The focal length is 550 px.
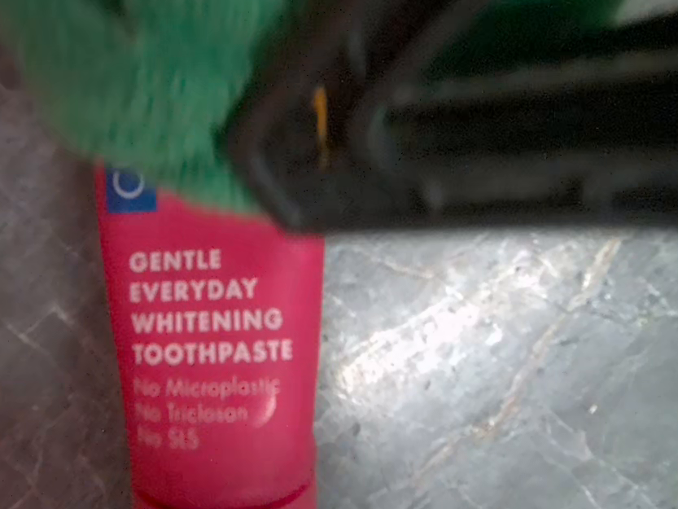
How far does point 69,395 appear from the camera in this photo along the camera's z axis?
92 mm

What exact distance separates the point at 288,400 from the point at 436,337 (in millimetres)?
40

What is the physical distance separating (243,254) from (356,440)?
50 mm

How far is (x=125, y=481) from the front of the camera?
96 millimetres

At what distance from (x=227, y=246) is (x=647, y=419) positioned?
0.093 meters

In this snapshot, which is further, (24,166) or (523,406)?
(523,406)

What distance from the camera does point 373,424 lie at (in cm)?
10.7

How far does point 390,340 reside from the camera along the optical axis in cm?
10.5

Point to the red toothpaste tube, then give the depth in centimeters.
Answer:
(216, 349), 7.0 centimeters

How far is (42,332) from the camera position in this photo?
89mm

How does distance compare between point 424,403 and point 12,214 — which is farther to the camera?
point 424,403

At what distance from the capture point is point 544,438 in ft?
0.379

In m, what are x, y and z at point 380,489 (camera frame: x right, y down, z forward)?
(0.007, 0.042, 0.109)

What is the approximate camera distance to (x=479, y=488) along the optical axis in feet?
0.374

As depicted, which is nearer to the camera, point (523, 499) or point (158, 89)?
point (158, 89)

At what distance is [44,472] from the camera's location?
9.3 cm

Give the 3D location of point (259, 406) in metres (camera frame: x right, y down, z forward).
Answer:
(-0.011, 0.019, 0.073)
